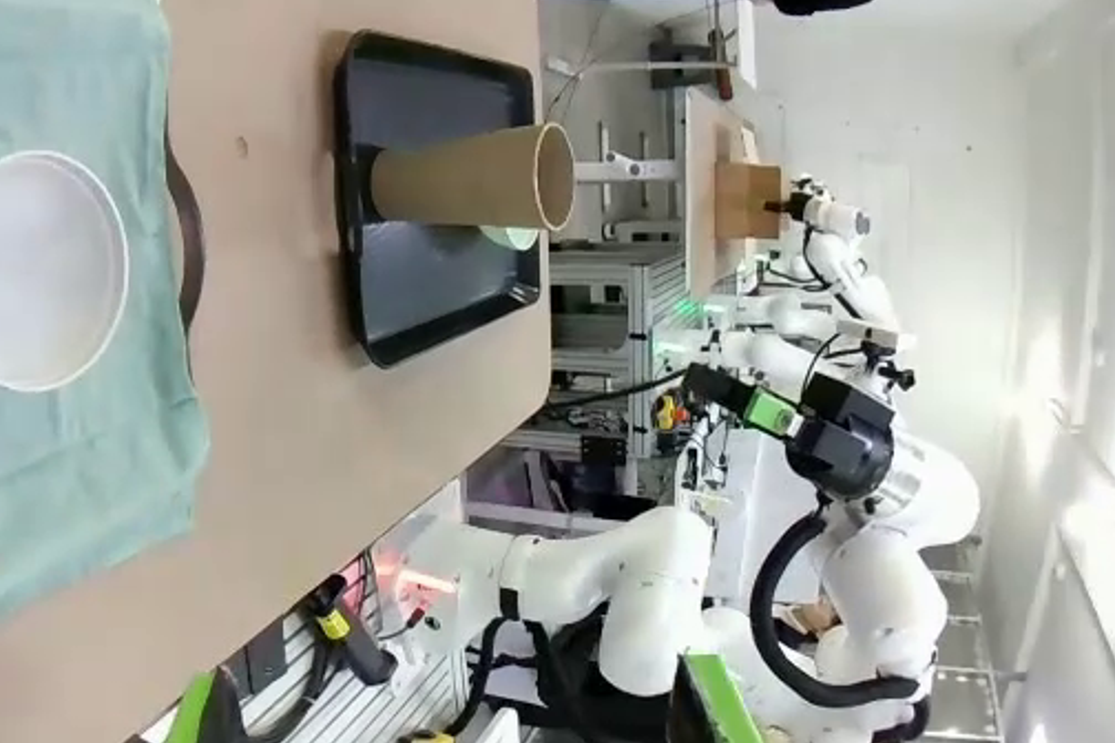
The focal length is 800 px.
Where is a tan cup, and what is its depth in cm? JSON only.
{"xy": [509, 178], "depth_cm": 58.8}
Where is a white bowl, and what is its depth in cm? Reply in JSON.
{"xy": [32, 244], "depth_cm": 35.0}
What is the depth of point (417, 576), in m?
1.026
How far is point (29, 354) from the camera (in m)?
0.348
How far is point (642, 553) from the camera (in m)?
0.982
